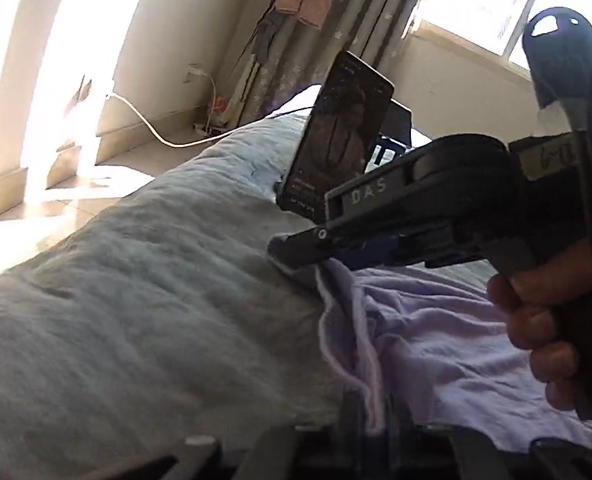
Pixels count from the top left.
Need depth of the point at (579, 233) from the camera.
0.17 m.

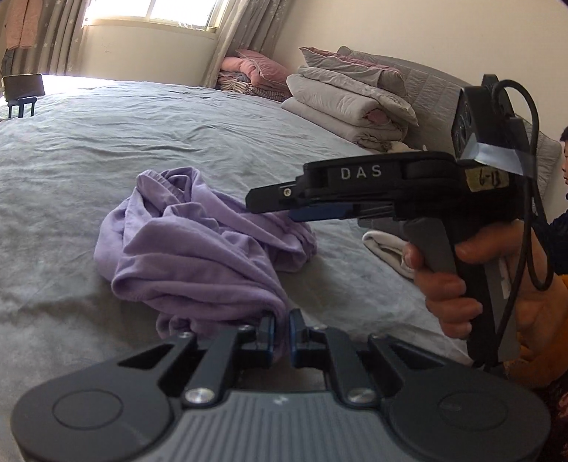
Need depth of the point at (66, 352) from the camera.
0.12 m.

